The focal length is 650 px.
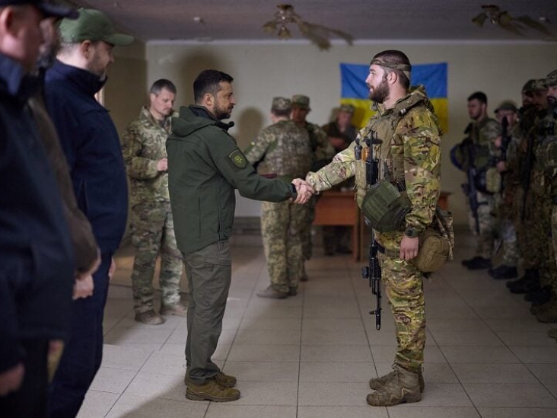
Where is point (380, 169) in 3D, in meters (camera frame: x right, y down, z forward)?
(0.50, -0.19, 3.19)

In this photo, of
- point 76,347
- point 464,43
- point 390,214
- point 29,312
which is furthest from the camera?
point 464,43

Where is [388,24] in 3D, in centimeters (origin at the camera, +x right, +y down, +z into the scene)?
(120, -202, 713)

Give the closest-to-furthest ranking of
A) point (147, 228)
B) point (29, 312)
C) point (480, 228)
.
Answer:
point (29, 312), point (147, 228), point (480, 228)

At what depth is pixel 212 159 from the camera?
312 centimetres

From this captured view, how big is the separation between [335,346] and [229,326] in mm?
854

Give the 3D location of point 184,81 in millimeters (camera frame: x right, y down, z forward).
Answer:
(-1241, -1688, 8620)

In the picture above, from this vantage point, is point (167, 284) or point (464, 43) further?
point (464, 43)

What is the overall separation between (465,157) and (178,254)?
3577 mm

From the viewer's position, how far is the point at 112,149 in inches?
90.4

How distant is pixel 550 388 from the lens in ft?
11.1

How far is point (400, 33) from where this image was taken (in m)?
7.87

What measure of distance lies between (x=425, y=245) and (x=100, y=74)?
165cm

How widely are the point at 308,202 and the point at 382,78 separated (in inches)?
111

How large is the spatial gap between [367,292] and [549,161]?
2.05m

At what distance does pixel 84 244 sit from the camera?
1821 mm

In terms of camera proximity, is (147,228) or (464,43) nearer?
(147,228)

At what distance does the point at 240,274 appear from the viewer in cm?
656

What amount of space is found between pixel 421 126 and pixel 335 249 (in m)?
4.82

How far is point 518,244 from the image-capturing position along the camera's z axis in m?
6.09

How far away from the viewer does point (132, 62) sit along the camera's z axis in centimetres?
796

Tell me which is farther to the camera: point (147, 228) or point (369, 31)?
point (369, 31)

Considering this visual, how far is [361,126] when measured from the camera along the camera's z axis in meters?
8.44
